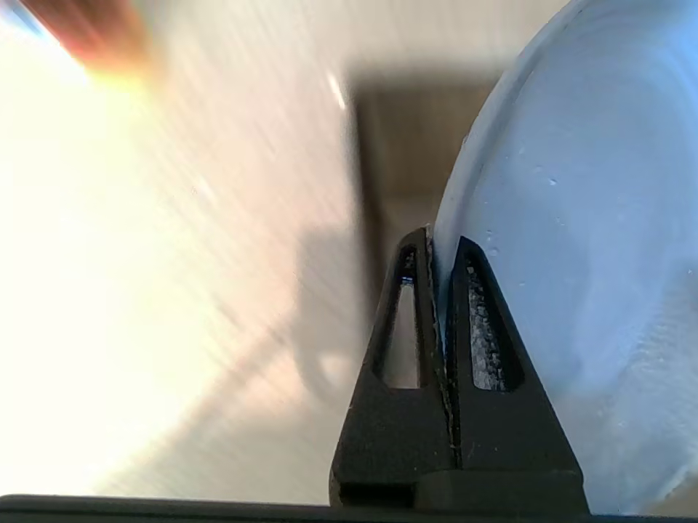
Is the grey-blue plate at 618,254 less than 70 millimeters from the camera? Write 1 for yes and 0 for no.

0

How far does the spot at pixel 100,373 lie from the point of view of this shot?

9.7 inches

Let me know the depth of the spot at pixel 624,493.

6.9 inches

